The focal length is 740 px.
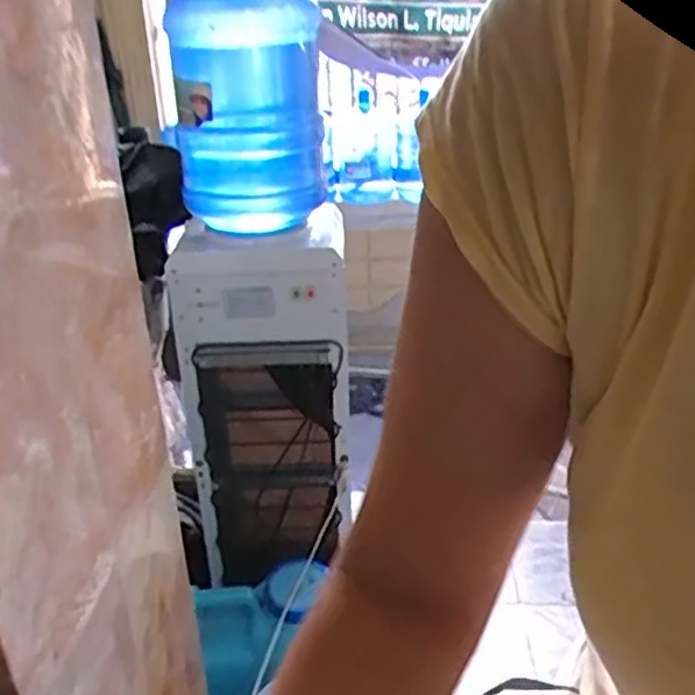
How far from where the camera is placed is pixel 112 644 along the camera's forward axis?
77.7cm

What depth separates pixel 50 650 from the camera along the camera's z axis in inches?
25.34

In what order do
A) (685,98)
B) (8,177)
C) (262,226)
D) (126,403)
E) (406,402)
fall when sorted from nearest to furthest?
(685,98) < (406,402) < (8,177) < (126,403) < (262,226)

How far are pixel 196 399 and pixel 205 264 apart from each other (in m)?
0.254

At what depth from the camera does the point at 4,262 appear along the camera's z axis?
1.881 feet

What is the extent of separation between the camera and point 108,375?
2.492 feet

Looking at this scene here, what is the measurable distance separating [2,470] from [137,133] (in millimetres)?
1092

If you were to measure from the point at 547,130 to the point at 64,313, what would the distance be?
54.5 centimetres

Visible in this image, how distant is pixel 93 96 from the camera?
816 millimetres

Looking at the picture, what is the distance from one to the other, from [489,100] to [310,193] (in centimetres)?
104.8

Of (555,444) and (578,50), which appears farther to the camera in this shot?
(555,444)

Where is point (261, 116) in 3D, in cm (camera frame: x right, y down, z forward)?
(-12.5, -33.5, 106.9)

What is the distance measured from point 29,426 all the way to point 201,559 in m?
0.985

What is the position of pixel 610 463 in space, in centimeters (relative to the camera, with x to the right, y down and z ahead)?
(9.1, 4.0, 25.7)

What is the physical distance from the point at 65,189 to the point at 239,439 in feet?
2.549

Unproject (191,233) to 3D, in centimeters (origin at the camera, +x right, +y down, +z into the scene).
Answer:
(-29.5, -21.6, 138.8)

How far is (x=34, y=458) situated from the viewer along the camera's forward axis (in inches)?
24.35

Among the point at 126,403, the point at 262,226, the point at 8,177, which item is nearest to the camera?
the point at 8,177

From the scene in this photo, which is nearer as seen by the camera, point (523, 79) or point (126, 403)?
point (523, 79)

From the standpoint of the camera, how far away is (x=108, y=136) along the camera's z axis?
0.825 m

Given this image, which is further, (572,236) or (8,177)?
(8,177)

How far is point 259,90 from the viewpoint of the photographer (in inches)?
40.69

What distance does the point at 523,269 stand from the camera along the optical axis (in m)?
0.248
